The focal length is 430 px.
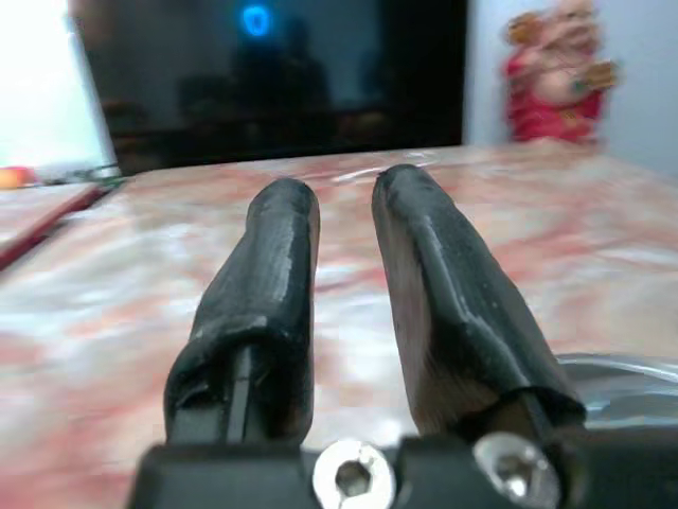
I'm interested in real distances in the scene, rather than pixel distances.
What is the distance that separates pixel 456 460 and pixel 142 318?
33.7 centimetres

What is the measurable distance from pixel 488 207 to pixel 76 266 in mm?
480

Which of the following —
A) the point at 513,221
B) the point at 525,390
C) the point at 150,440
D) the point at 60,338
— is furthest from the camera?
the point at 513,221

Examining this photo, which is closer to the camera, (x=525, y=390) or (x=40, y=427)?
(x=525, y=390)

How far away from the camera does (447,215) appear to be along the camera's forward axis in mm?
75

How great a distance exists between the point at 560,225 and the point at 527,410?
0.45m

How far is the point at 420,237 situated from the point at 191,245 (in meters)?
0.45

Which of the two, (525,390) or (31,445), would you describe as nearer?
(525,390)

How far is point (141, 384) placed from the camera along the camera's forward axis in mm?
268

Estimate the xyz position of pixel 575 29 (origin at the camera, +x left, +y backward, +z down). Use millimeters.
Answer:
(-598, -1082, -557)

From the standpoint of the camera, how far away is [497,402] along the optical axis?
69mm

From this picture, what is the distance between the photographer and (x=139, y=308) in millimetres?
363

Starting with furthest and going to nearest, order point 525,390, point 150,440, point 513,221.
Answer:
1. point 513,221
2. point 150,440
3. point 525,390

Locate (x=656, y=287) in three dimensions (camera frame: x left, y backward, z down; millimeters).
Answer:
(-243, -327, 29)

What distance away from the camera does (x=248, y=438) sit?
0.07 meters

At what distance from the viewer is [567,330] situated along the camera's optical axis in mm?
289

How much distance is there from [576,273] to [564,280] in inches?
0.77

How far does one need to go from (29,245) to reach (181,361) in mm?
606

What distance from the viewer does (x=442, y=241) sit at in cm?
6.9

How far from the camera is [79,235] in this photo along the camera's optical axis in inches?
22.03

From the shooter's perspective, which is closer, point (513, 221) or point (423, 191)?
point (423, 191)

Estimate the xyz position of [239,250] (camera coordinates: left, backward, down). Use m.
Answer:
(0.017, -0.073, 0.000)

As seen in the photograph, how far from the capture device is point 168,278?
16.24 inches
